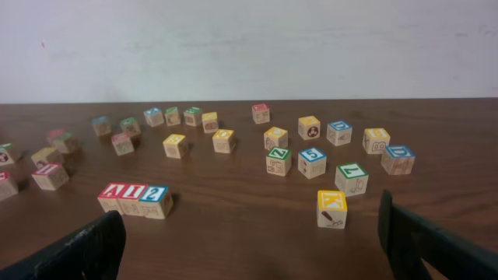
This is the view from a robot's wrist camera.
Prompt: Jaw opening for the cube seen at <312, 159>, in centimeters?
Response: 3.8 centimeters

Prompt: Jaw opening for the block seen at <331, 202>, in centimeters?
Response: 3.2 centimeters

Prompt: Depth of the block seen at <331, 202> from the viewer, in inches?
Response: 11.3 inches

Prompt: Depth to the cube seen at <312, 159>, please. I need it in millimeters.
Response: 355 millimeters

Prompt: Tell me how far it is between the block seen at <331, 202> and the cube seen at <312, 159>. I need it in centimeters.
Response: 8.1 centimeters

